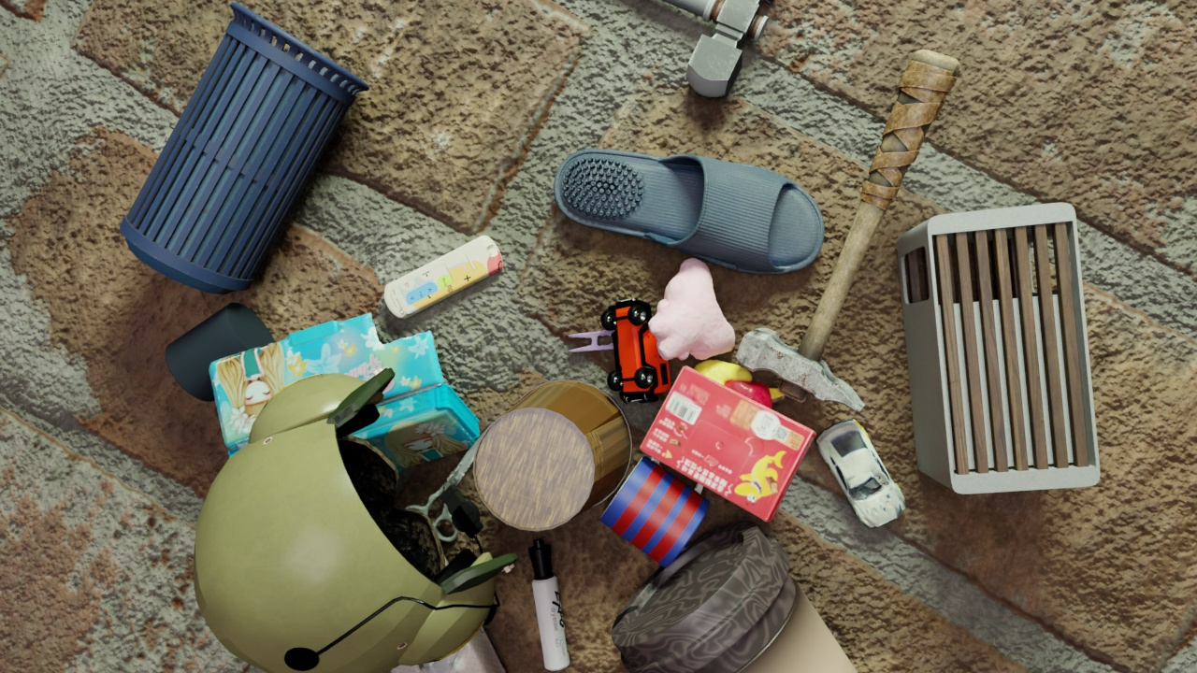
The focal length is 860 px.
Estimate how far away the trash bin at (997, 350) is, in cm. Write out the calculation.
Opposite edges: (988, 208), (1014, 491)
Actual size parallel to the image plane ~ 24.8 cm
Size in pixels = sqrt((1014 - 988)**2 + (491 - 208)**2) = 284 px
Distance = focal length * actual size / size in pixels = 860 * 24.8 / 284 = 75.1 cm
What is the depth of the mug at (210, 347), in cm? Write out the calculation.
Opposite edges: (178, 384), (252, 310)
Actual size parallel to the image plane ~ 10.6 cm
Size in pixels = sqrt((252 - 178)**2 + (384 - 310)**2) = 105 px
Distance = focal length * actual size / size in pixels = 860 * 10.6 / 105 = 86.8 cm
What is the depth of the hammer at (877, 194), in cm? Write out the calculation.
Opposite edges: (918, 50), (817, 399)
Actual size parallel to the image plane ~ 31.9 cm
Size in pixels = sqrt((918 - 817)**2 + (399 - 50)**2) = 363 px
Distance = focal length * actual size / size in pixels = 860 * 31.9 / 363 = 75.6 cm
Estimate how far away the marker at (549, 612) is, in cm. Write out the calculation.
Opposite edges: (537, 539), (558, 670)
Actual size parallel to the image plane ~ 13.1 cm
Size in pixels = sqrt((558 - 537)**2 + (670 - 539)**2) = 133 px
Distance = focal length * actual size / size in pixels = 860 * 13.1 / 133 = 84.7 cm
